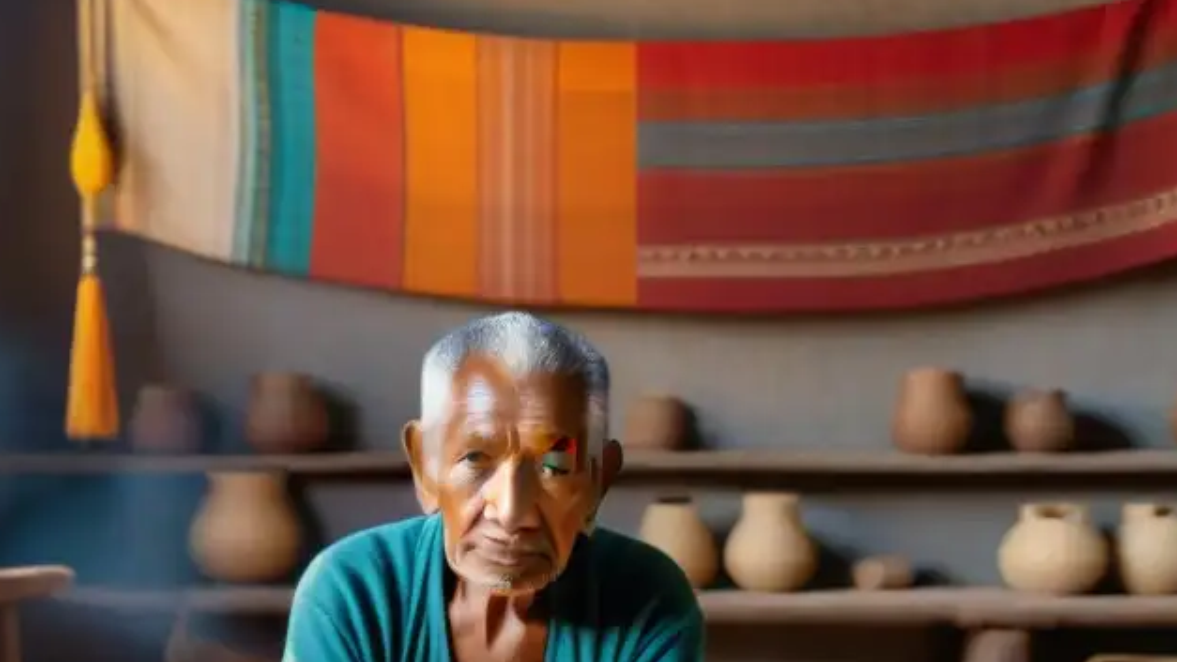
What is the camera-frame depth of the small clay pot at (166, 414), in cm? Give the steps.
Edges: (128, 423), (204, 423)
True span across the line of sight: about 20.3 cm
Span in the image = 204 - 128 = 76 px
Focal length: about 2110 px
Distance = focal length * true span / span in the image = 2110 * 20.3 / 76 = 563.6 cm
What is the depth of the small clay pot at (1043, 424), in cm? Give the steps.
Edges: (1003, 421), (1075, 421)
True span across the line of sight: about 18.9 cm
Span in the image = 1075 - 1003 = 72 px
Distance = focal length * true span / span in the image = 2110 * 18.9 / 72 = 553.9 cm
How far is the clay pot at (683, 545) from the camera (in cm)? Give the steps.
Edges: (647, 505), (720, 571)
True span across the line of sight: about 26.0 cm
Span in the image = sqrt((720 - 647)^2 + (571 - 505)^2) = 98 px
Distance = focal length * true span / span in the image = 2110 * 26.0 / 98 = 559.8 cm
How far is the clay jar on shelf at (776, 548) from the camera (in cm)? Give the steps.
Edges: (770, 491), (770, 592)
True span across the line of sight: about 26.7 cm
Span in the image = 592 - 491 = 101 px
Distance = focal length * true span / span in the image = 2110 * 26.7 / 101 = 557.8 cm
